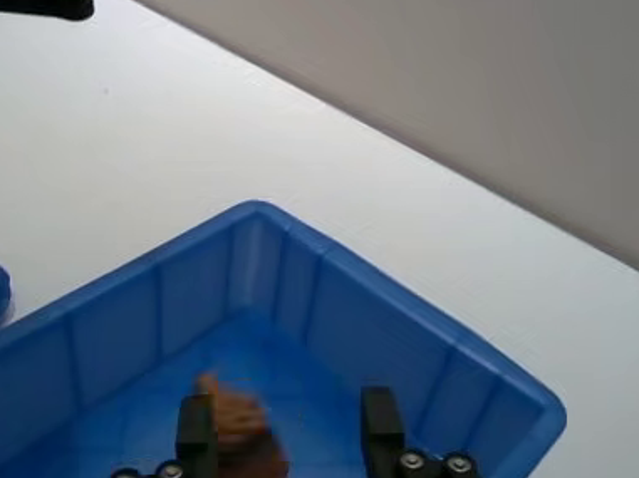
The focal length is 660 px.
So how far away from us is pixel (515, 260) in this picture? From the viewpoint of this photo, pixel (515, 260) is 17.6in away.
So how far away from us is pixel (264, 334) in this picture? From the viewpoint of this photo, pixel (264, 334) is 14.0in away.
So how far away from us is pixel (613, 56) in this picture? From the viewpoint of this photo, pixel (613, 56) is 16.9in away.
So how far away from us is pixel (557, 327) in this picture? From the viewpoint of this photo, pixel (557, 327) is 16.0in away.
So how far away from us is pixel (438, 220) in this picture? From the viewpoint of this photo, pixel (438, 220) is 18.4in away.
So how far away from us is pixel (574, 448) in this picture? From the viewpoint of this photo, pixel (574, 448) is 13.4in away.
